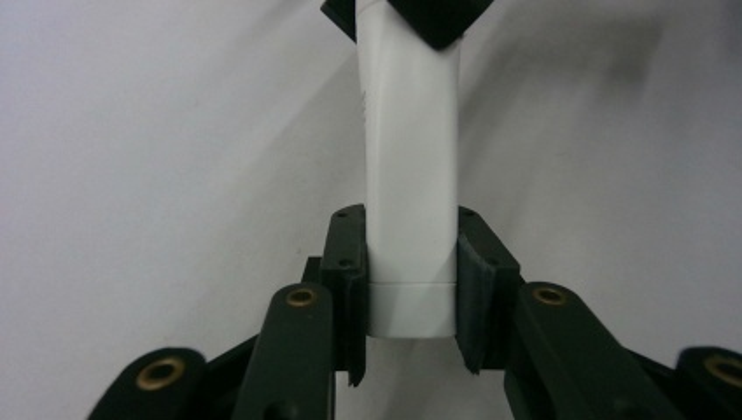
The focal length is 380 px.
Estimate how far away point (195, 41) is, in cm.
22.5
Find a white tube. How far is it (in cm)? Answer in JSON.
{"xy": [408, 72], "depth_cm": 8.1}
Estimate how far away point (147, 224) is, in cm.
15.4
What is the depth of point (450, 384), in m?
0.110
